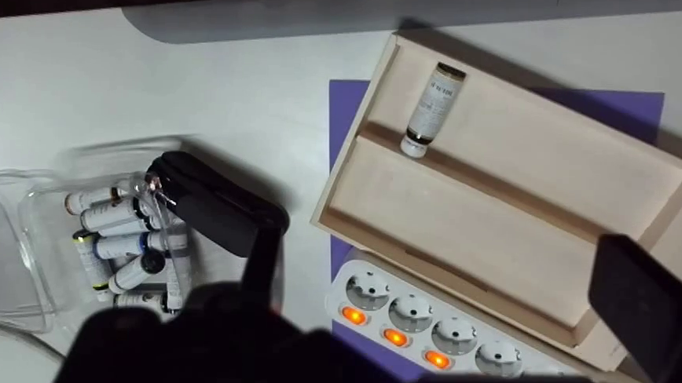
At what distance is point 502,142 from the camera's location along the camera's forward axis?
1.528 ft

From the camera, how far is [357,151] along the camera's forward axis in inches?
19.50

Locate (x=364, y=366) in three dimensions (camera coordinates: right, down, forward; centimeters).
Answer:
(0.4, 2.7, 9.1)

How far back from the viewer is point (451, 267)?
1.695 feet

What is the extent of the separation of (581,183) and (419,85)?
0.151 meters

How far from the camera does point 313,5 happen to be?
46.5 centimetres

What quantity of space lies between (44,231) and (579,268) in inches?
20.63

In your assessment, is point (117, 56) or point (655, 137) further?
point (117, 56)

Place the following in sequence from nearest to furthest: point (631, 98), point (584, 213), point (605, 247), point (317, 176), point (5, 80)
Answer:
point (605, 247)
point (631, 98)
point (584, 213)
point (317, 176)
point (5, 80)

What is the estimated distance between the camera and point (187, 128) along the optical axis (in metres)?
0.527

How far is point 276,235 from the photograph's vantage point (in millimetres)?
146

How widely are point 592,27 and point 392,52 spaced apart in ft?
0.485

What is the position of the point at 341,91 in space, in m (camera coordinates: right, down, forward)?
(0.000, -0.084, 0.484)

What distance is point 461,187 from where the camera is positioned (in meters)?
0.473

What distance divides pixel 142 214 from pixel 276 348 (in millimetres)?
468

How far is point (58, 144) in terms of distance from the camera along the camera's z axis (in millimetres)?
564

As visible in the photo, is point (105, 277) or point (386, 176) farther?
point (105, 277)

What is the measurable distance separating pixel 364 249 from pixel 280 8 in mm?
216

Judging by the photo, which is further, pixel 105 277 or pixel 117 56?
pixel 105 277

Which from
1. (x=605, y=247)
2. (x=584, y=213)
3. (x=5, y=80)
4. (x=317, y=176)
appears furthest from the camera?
(x=5, y=80)

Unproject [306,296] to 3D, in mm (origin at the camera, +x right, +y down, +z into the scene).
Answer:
(-35, 104, 570)

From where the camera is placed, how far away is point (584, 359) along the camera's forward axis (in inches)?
19.37

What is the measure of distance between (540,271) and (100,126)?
0.423m
